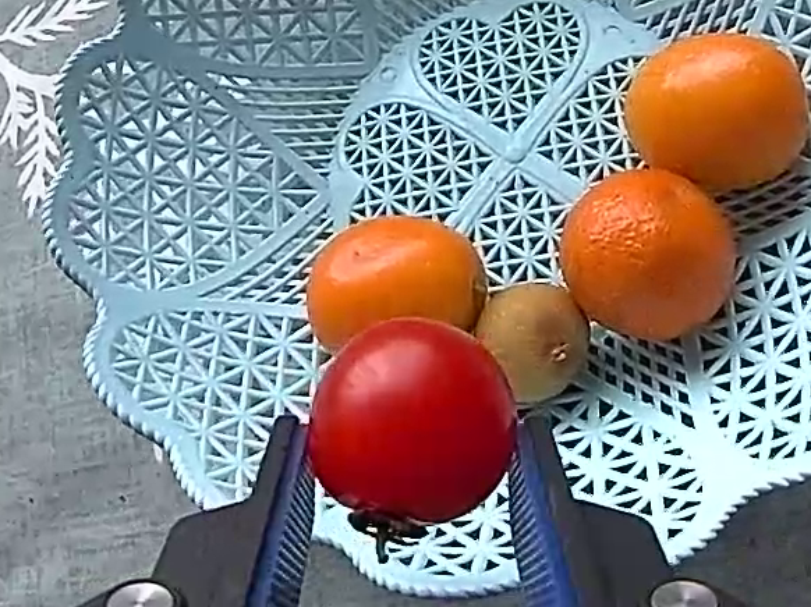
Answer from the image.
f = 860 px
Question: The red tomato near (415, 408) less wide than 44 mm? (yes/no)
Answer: yes

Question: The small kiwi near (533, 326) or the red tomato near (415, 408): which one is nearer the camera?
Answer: red tomato

